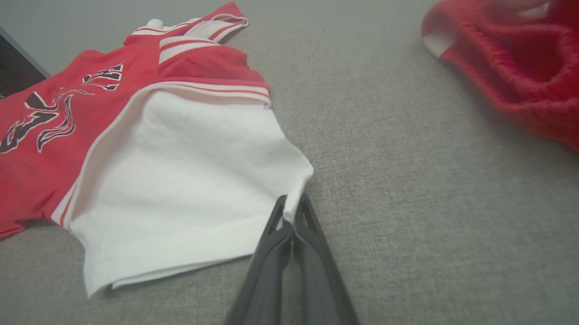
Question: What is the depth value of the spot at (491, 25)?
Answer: roughly 108 mm

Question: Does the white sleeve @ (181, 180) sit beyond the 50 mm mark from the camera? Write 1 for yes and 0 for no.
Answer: 1

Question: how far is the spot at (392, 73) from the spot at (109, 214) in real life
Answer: roughly 187 mm

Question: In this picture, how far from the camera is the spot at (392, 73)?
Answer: roughly 142 mm

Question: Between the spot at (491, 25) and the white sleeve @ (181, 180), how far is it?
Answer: roughly 180 mm

